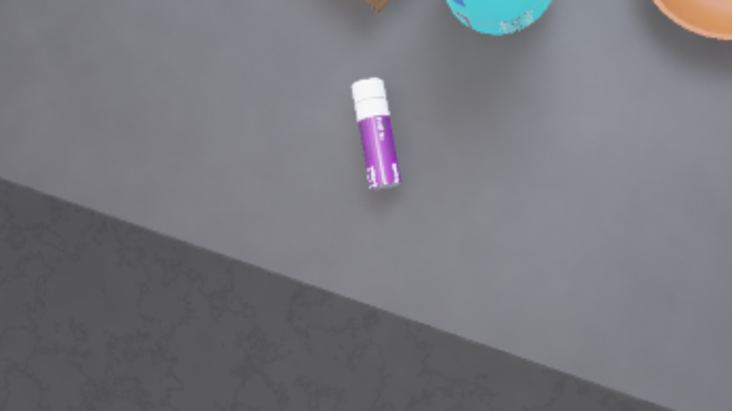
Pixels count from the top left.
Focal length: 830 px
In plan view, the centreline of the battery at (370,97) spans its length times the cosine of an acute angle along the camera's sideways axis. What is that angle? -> ~80 degrees
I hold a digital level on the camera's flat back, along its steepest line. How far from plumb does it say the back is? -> ~74 degrees
